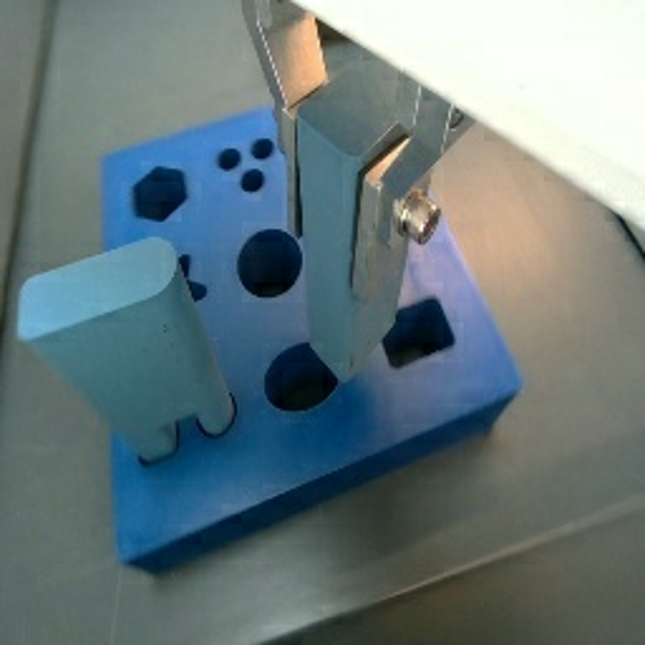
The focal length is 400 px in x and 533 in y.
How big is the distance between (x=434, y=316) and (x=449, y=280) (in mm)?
19

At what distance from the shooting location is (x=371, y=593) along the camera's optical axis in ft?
0.749

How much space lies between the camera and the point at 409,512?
245 millimetres

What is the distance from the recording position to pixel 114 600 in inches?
9.03

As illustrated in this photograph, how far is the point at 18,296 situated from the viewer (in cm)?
31.4

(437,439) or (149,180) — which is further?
(149,180)

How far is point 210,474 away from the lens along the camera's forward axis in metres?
0.207

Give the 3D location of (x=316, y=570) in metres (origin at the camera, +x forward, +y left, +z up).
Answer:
(0.233, -0.001, -0.109)

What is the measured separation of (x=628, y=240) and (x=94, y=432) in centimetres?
43.1

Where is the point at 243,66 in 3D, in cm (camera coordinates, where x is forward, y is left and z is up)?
(42.7, 7.8, 21.1)

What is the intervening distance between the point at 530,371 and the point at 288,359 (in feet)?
0.575

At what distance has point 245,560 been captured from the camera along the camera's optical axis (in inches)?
9.31

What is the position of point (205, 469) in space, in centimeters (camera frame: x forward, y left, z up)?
(20.9, 5.8, -5.8)

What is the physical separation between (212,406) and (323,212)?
9.9cm

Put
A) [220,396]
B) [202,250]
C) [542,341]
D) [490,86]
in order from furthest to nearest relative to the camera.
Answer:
[542,341] > [202,250] > [220,396] > [490,86]

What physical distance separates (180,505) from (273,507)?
0.160ft

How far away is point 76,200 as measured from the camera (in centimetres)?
35.4

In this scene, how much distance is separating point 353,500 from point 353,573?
32 mm

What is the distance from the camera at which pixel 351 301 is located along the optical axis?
161mm

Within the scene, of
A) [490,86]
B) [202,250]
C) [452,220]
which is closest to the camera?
[490,86]

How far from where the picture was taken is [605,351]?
0.286 metres

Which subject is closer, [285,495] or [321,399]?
[285,495]
